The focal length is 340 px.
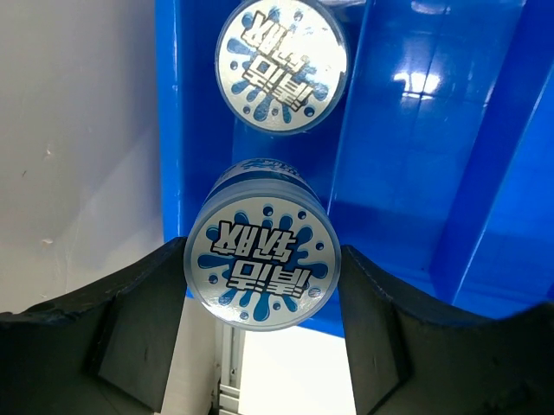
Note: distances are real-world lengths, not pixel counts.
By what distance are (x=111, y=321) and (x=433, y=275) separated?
0.225 m

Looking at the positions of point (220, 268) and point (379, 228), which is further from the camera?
point (379, 228)

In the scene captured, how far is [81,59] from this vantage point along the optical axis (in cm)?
14.5

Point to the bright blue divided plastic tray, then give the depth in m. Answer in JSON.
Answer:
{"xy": [169, 130], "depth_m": 0.183}

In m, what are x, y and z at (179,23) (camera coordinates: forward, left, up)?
(0.164, 0.047, 0.091)

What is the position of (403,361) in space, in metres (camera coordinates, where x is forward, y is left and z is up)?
(0.070, -0.026, -0.031)

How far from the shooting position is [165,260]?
11.6cm

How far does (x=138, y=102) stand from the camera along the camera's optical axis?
0.187 metres

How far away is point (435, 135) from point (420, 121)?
0.54 inches

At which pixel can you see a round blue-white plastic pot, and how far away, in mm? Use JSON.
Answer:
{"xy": [261, 260], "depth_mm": 130}

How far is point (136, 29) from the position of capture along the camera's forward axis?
0.568 ft

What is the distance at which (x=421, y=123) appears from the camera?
0.218 metres

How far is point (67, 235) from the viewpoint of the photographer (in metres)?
0.158

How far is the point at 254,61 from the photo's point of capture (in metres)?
0.157

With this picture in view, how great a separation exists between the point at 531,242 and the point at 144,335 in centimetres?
25.2

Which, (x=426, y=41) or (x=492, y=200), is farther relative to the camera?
(x=426, y=41)

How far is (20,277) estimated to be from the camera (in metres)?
0.138

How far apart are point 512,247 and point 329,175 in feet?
0.450

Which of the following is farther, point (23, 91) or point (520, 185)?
point (520, 185)
